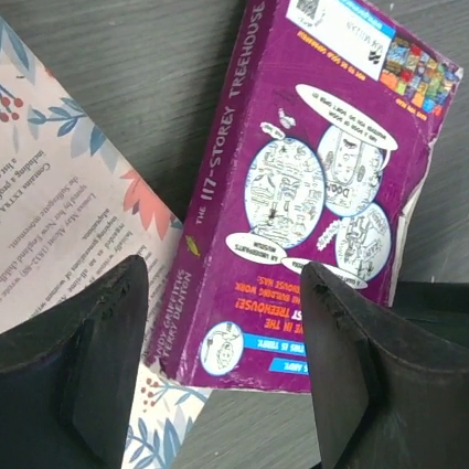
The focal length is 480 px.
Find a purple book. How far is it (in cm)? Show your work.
Location: (338, 88)
Endpoints: (254, 389), (365, 0)
Apparent size = sqrt((365 - 254)^2 + (389 - 0)^2) = 405 px
Physical size ≈ 19.4 cm
Distance from the camera = focal length * physical size / apparent size = 480 * 19.4 / 405 = 23.0 cm
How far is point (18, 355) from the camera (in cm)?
6.8
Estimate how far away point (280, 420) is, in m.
0.312
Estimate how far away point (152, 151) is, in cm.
23.0
